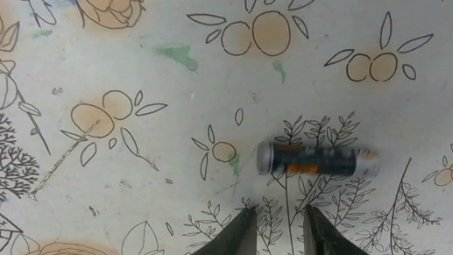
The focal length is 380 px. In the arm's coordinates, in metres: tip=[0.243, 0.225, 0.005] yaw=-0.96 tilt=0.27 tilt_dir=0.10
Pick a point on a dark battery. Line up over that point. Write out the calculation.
Dark battery: at (280, 158)
Going straight down, the gripper lands at: (278, 211)
Error right in the image ~ 0.001 m
Error up in the image ~ 0.030 m
Image right, in the arm's axes = (cos(yaw), sin(yaw)) = (cos(-0.96), sin(-0.96)) = (0.574, -0.819)
Image up, in the arm's axes = (-sin(yaw), cos(yaw)) = (0.819, 0.574)
Move = error right * image right + error up * image up = 0.001 * (0.574, -0.819) + 0.030 * (0.819, 0.574) = (0.025, 0.016) m
Target = tip + move = (0.243, 0.225) + (0.025, 0.016) = (0.268, 0.241) m
Length of the move = sqrt(0.025**2 + 0.016**2) = 0.030 m
Lined up before moving (within 0.02 m)? 0.030 >= 0.02, so no
